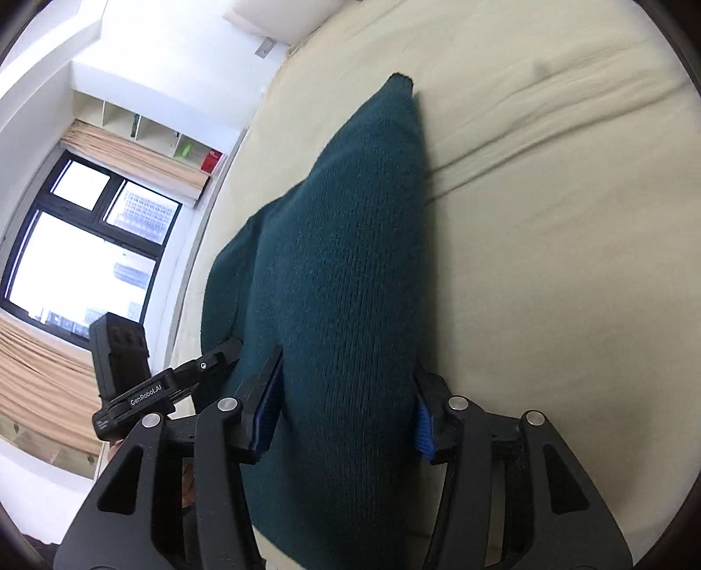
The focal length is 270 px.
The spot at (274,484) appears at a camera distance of 0.096 meters.
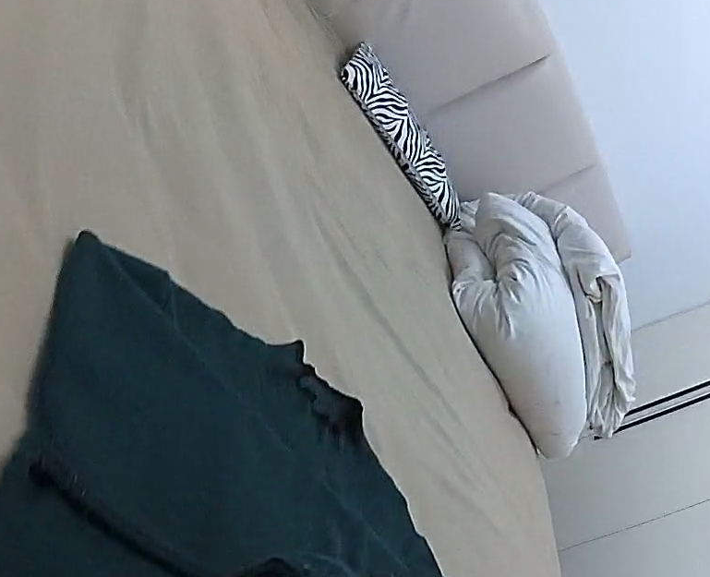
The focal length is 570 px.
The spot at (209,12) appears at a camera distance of 0.666 meters.
